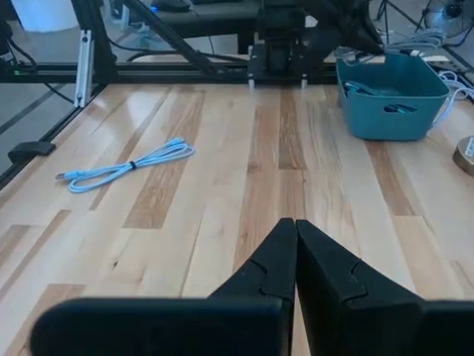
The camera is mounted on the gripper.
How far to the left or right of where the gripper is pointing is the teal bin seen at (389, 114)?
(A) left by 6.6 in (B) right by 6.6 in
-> (B)
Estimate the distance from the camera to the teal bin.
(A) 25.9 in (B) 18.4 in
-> (B)
